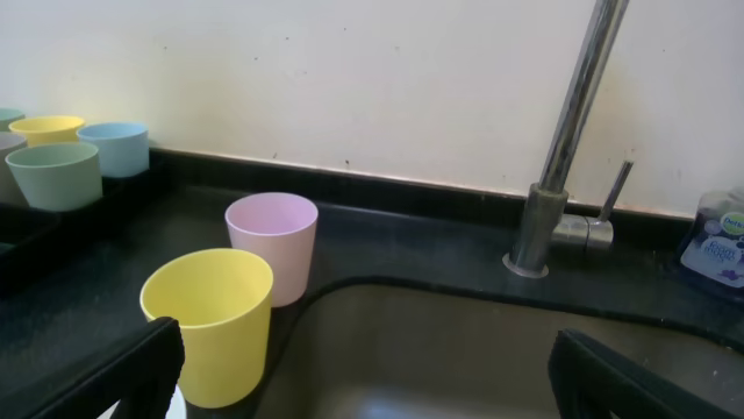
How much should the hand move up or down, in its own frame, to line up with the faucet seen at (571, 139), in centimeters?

down by 3 centimeters

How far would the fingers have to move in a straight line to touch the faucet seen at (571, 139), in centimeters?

32 centimeters

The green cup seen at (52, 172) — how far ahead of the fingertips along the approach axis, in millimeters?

260 millimeters

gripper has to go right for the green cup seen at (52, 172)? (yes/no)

no

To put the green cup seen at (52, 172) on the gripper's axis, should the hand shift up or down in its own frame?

down

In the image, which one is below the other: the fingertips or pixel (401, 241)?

the fingertips

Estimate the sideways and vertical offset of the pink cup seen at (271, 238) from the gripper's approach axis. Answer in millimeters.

left by 79 millimeters, down by 81 millimeters

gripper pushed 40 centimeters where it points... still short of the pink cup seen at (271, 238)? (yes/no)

no

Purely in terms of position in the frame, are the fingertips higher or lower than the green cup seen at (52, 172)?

lower

